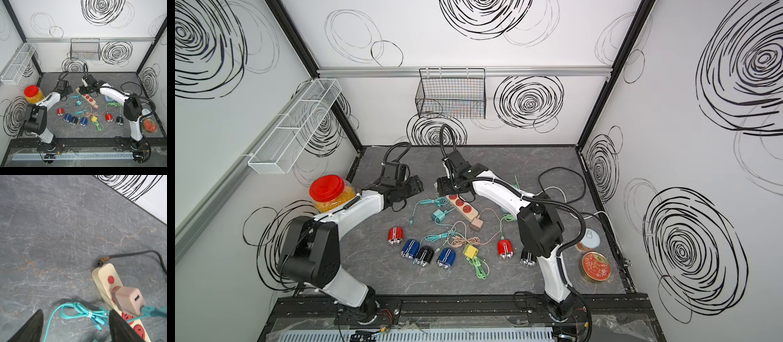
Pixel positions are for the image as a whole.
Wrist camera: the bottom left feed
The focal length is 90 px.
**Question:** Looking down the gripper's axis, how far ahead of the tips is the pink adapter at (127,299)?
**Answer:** The pink adapter at (127,299): 1.8 in.

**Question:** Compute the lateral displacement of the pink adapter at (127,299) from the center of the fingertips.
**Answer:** Just about 3.3 in to the right.

